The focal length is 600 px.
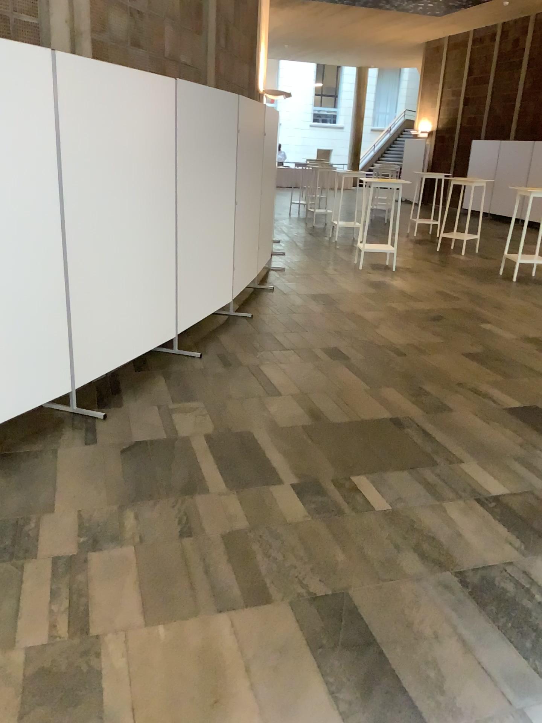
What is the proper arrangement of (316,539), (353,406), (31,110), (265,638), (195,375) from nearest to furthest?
(265,638) → (316,539) → (31,110) → (353,406) → (195,375)

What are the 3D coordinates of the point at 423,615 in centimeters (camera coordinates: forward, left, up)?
(213, -54, -91)

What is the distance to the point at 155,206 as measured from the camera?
4.04 m

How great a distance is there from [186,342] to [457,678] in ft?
11.3

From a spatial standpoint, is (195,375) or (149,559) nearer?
(149,559)

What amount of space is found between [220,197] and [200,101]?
789 millimetres

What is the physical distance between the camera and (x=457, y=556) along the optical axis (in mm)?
2463

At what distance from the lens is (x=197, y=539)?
8.18 feet

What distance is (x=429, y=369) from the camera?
4.57 m

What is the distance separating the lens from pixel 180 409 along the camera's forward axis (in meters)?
3.70

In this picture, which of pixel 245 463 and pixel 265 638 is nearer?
pixel 265 638

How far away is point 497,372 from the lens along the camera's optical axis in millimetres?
4582

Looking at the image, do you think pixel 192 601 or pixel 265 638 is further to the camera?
pixel 192 601

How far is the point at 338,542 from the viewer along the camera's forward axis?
2.52 m

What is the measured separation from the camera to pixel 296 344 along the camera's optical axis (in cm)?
497

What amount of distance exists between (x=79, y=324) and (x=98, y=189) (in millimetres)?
780

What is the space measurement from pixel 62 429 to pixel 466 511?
218 centimetres

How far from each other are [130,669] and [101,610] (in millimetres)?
297

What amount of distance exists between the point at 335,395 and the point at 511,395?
1234 millimetres

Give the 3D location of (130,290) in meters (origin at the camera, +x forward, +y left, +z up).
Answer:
(3.92, 0.93, 0.45)

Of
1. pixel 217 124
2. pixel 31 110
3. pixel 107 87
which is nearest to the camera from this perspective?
pixel 31 110

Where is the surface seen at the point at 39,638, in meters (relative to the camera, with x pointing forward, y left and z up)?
(1.96, 0.76, -0.91)

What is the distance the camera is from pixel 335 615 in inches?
83.3
